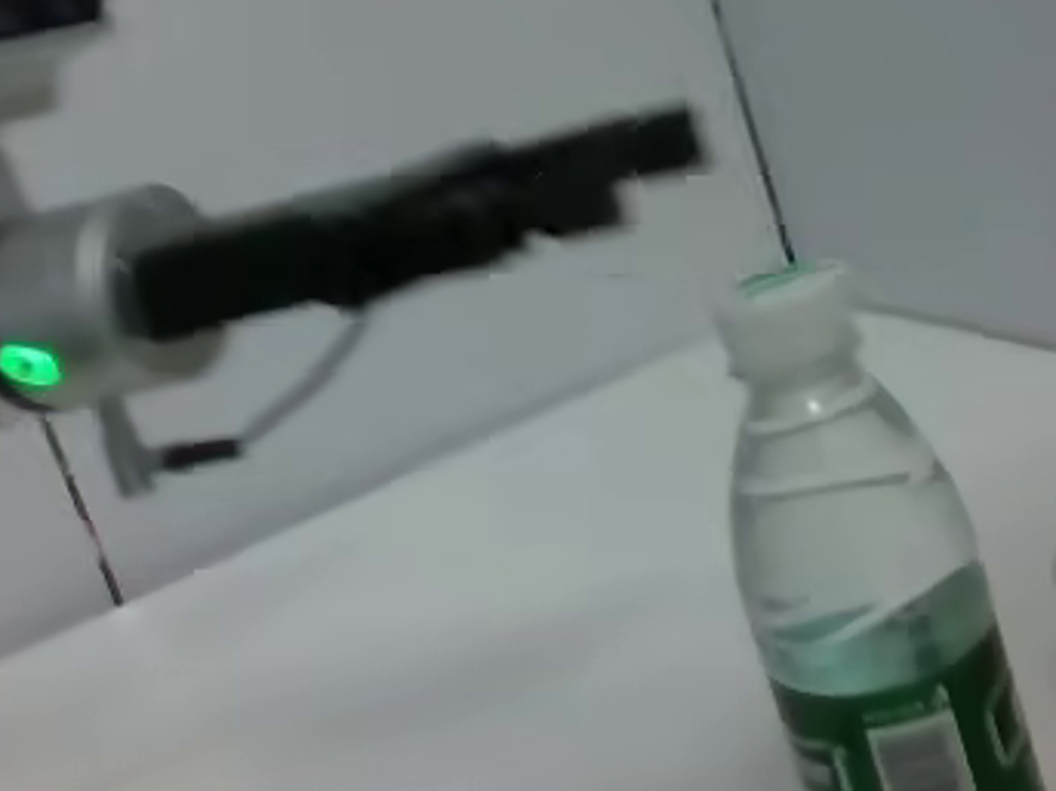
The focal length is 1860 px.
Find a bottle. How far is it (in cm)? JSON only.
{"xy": [866, 592], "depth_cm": 44.7}
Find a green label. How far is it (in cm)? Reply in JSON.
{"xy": [918, 770], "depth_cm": 45.2}
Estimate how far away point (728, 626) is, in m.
0.69
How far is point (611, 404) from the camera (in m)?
0.98
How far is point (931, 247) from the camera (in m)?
0.92
